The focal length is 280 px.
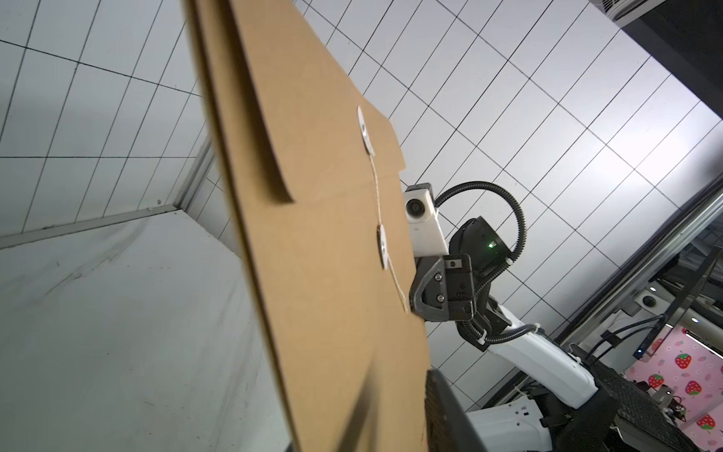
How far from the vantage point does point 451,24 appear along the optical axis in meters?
0.602

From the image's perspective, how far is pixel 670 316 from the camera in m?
0.474

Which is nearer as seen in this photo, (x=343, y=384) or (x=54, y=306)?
(x=343, y=384)

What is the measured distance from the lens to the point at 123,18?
42.6 centimetres

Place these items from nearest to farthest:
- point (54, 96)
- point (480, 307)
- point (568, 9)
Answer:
point (480, 307) < point (54, 96) < point (568, 9)

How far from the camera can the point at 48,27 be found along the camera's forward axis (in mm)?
371

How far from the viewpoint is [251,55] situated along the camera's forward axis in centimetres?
5.5

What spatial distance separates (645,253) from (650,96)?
321 mm

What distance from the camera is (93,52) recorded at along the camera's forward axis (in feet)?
1.395

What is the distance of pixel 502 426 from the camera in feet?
1.488

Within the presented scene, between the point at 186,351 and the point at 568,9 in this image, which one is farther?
the point at 568,9

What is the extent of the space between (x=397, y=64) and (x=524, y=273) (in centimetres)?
55.8

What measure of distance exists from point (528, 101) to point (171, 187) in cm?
89.2

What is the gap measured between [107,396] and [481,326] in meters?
0.519

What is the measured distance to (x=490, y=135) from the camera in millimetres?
632

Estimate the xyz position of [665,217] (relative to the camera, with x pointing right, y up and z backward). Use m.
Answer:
(0.683, 0.019, -0.599)

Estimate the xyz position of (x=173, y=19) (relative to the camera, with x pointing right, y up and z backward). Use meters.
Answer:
(-0.315, 0.325, -0.482)

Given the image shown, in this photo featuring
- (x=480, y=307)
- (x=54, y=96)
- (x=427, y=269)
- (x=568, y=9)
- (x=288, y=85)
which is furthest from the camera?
(x=568, y=9)

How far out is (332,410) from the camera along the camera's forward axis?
0.243 feet

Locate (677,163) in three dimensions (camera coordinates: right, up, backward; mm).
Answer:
(683, 128, -575)

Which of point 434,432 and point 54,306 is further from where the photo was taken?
point 54,306

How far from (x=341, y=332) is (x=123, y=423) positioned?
485mm

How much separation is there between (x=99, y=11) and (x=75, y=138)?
200mm
